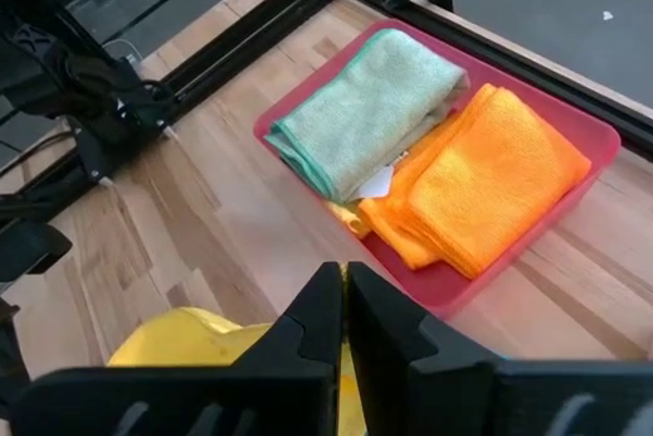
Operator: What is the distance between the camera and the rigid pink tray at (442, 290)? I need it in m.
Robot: 0.332
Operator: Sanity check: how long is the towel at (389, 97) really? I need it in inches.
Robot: 6.4
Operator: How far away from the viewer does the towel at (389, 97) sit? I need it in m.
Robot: 0.366
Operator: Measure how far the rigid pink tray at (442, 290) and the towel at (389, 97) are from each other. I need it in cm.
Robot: 17.4
